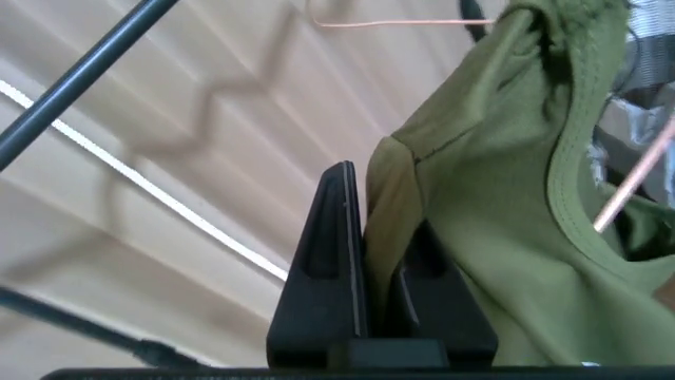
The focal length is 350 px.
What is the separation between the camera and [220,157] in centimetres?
59.6

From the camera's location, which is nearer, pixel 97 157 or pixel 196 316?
pixel 97 157

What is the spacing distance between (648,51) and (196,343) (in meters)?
1.320

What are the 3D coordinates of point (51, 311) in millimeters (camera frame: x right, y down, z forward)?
(-313, 136, 372)

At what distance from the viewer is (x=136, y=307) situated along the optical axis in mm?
591

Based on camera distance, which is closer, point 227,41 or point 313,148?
point 227,41

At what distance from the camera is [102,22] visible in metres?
0.450

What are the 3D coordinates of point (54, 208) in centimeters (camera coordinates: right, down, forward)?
(-41.7, 2.9, 50.3)

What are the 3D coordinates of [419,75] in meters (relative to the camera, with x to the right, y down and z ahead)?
(0.190, -0.252, 0.750)

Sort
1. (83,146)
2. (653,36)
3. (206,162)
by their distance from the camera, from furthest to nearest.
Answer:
(653,36), (206,162), (83,146)

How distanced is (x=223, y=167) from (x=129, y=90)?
0.603 feet

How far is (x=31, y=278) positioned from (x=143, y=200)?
0.188m

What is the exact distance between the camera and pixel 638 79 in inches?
36.83

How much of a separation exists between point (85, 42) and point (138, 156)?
0.164 meters

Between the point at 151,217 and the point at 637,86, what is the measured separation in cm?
127.2

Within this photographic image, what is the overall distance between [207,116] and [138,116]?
99 mm

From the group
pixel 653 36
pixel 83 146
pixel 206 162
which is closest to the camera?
pixel 83 146

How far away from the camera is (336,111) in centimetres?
67.3

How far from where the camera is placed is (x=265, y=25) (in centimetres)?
55.0

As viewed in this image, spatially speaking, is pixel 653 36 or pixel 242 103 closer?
pixel 242 103

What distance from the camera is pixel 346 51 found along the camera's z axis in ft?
2.098

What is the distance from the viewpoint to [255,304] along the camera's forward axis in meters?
0.738

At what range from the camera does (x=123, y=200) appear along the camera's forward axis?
519mm
